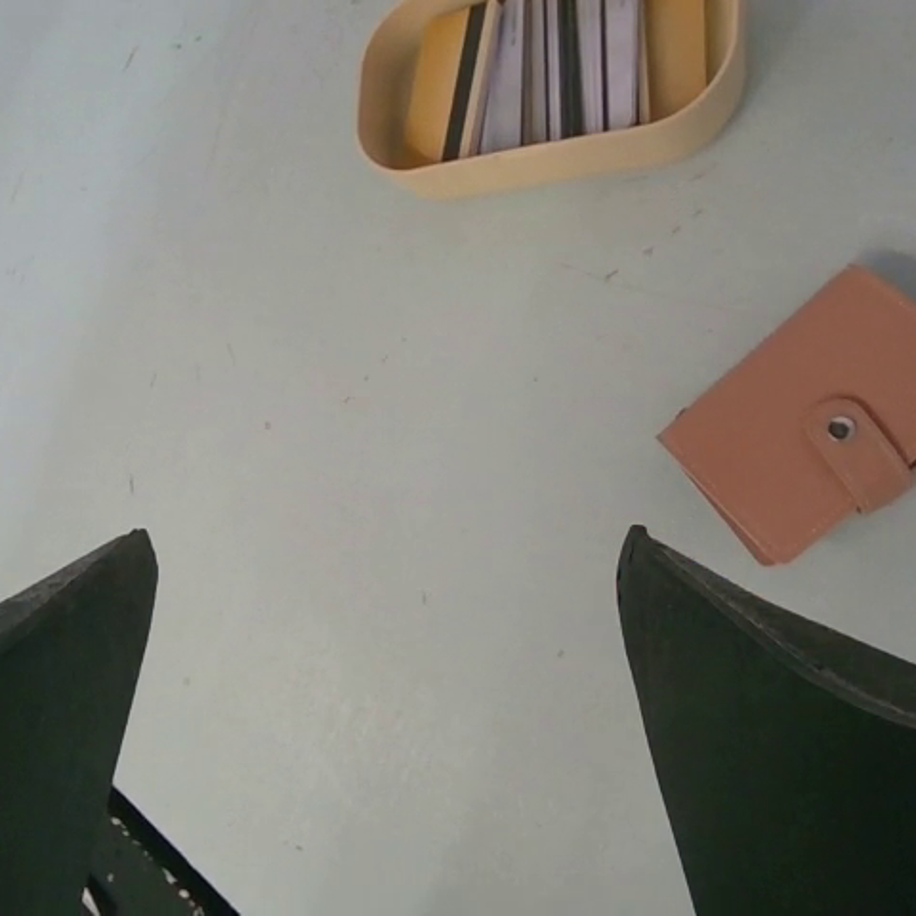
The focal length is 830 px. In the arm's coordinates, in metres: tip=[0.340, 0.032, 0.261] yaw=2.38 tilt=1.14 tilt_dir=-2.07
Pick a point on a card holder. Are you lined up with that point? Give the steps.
Card holder: pixel (859, 390)
Where the gripper would land if lowered vertically: (664, 585)
Gap right in the picture ~ 0.083 m
Gap up in the picture ~ 0.072 m
Picture right, in the arm's axes = (cos(yaw), sin(yaw)) = (cos(2.38), sin(2.38)) = (-0.724, 0.690)
Picture up, in the arm's axes = (-sin(yaw), cos(yaw)) = (-0.690, -0.724)
Move = gap right * picture right + gap up * picture up = 0.083 * (-0.724, 0.690) + 0.072 * (-0.690, -0.724) = (-0.110, 0.005) m
Target = tip + move = (0.340, 0.032) + (-0.110, 0.005) = (0.230, 0.037) m
Distance to move = sqrt((-0.110)**2 + 0.005**2) = 0.110 m
Lined up (within 0.02 m)? 0.110 >= 0.02, so no
